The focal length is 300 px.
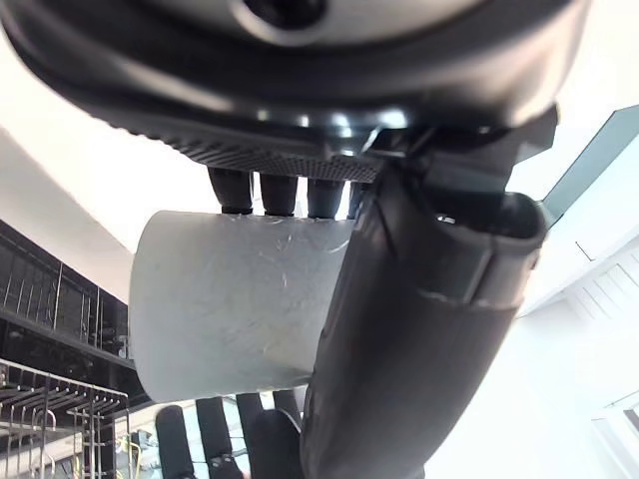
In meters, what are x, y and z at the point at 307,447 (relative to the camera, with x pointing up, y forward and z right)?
(-0.051, 0.078, -0.007)

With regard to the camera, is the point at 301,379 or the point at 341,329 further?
the point at 301,379

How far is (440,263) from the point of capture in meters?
0.048

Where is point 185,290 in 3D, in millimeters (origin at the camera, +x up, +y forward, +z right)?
(-13, 98, -48)

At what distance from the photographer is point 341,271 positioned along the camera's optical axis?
0.225ft

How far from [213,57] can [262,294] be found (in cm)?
7.3

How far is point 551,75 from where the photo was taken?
0.045 m

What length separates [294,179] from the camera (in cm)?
11.5

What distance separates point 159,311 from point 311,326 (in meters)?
0.048

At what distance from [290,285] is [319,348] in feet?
0.103

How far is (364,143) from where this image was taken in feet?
0.189

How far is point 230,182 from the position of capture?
0.379 feet

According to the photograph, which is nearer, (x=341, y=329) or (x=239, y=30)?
(x=239, y=30)

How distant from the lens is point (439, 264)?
0.159 feet

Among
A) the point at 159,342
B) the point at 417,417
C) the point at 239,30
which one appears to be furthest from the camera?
the point at 159,342

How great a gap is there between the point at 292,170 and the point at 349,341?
4.8 centimetres

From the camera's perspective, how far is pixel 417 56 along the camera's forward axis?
42mm

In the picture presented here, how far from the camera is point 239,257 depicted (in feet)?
0.342

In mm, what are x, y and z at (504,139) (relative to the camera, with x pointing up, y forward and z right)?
(19, 52, 29)

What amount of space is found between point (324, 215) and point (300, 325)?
0.048 m

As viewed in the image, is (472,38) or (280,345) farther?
(280,345)

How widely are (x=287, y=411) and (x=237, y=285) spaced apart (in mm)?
62

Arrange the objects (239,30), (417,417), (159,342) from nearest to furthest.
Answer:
(239,30) → (417,417) → (159,342)
